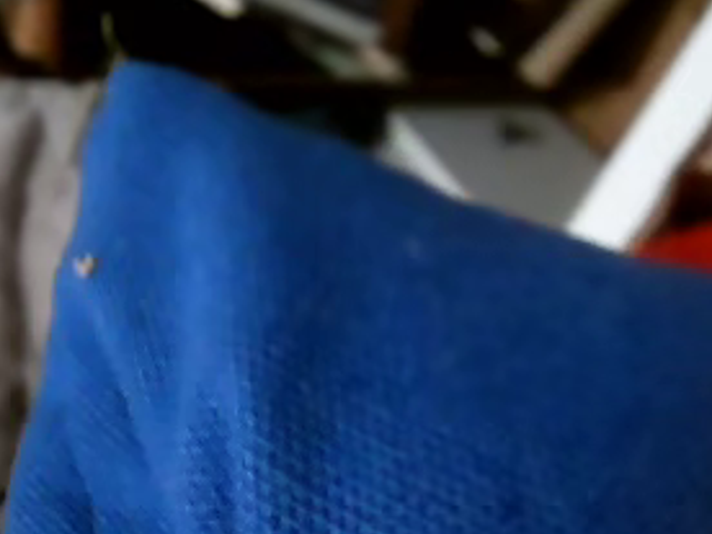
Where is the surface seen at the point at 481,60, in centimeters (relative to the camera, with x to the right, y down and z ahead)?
(14.0, -23.2, 99.1)

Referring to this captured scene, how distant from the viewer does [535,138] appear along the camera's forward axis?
1044 mm

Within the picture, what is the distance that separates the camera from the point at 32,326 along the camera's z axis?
45.40 inches

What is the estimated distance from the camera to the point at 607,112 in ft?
3.57

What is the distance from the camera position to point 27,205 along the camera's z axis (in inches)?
45.61

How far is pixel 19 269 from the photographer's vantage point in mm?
1156

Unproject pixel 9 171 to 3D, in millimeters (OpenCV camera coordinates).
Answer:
(-431, -120, 1149)

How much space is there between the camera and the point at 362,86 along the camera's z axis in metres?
0.95

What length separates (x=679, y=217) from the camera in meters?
0.25

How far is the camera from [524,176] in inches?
38.90

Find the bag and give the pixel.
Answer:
(398, 501)
